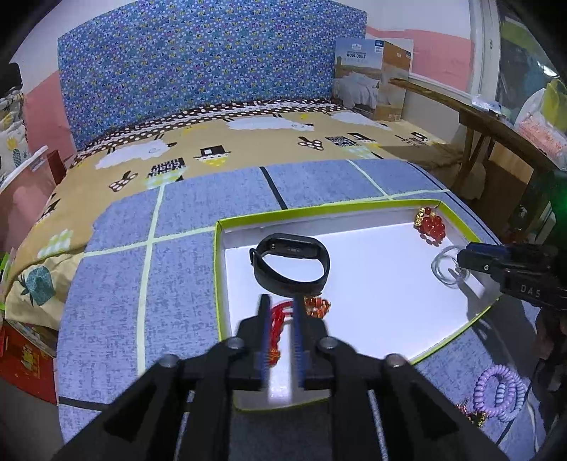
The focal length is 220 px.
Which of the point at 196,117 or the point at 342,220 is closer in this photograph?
the point at 342,220

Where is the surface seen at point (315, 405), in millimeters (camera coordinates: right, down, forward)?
(22, 102, 109)

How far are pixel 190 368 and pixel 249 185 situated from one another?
25.5 centimetres

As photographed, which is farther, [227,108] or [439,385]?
[227,108]

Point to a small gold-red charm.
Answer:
[471,415]

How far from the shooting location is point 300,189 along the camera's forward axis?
0.921 feet

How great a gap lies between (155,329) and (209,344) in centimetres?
4.7

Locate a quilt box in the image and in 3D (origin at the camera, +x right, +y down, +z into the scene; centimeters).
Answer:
[372,78], at (51.0, -91.5, 87.0)

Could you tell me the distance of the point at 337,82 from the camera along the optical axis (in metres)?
1.11

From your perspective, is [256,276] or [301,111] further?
[301,111]

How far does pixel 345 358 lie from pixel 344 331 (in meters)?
0.09

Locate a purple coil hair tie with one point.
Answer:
(500, 392)

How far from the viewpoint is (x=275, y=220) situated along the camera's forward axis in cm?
19.8

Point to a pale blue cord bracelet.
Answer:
(447, 268)

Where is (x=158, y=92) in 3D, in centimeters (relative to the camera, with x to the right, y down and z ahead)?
(-65.9, -81.5, 82.4)

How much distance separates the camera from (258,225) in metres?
0.20

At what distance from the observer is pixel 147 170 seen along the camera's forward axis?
0.49m

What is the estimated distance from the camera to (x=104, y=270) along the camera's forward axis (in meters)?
0.17

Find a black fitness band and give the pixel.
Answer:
(292, 264)

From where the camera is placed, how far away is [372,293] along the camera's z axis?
17.0cm

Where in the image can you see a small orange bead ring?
[316,307]

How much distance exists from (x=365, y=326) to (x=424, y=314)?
0.201 feet

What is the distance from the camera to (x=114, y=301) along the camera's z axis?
0.494ft
